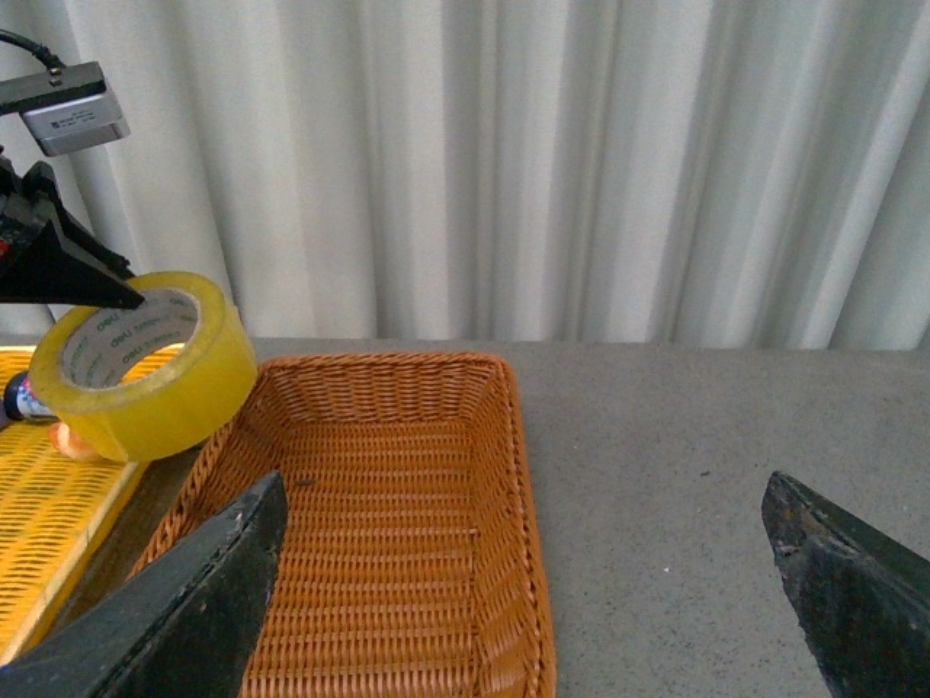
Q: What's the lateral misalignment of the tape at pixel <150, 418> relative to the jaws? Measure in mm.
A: 176 mm to the left.
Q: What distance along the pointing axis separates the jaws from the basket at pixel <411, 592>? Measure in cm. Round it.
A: 18 cm.
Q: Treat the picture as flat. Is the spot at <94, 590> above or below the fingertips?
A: Below.
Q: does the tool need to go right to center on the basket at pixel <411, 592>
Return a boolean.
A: False
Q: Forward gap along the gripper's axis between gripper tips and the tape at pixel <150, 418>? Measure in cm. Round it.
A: 17 cm.
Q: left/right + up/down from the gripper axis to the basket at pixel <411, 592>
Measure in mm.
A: 45 mm to the left / 263 mm down.
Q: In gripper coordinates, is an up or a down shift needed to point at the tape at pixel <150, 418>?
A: Down.
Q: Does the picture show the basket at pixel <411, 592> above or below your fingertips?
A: Below.
